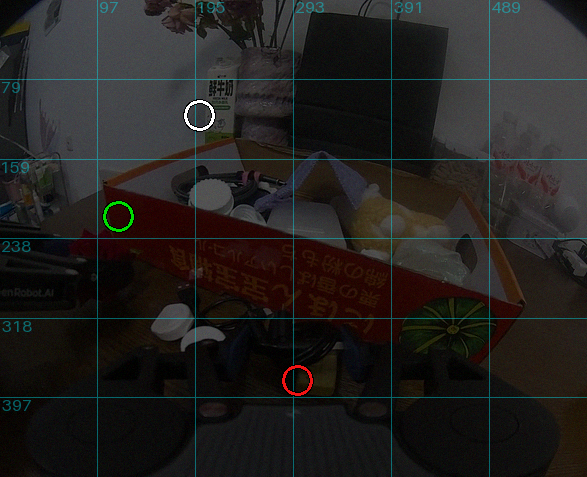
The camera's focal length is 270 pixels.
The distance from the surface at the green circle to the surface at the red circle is 19.6 centimetres.
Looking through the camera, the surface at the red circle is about 13.7 centimetres away.
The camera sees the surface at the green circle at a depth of 19.9 centimetres.
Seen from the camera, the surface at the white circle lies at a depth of 65.5 centimetres.
